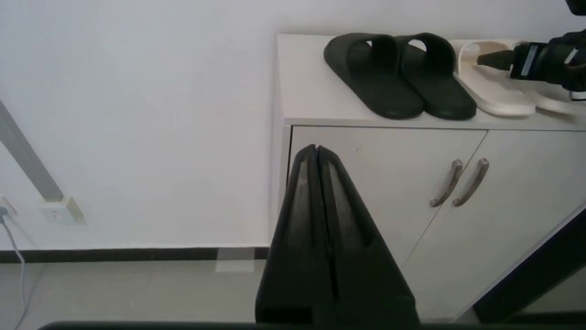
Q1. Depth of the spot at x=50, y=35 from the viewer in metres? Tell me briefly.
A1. Maybe 0.465 m.

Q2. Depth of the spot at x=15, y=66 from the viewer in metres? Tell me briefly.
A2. Maybe 0.492 m.

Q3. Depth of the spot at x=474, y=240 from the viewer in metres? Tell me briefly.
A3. Maybe 0.485 m.

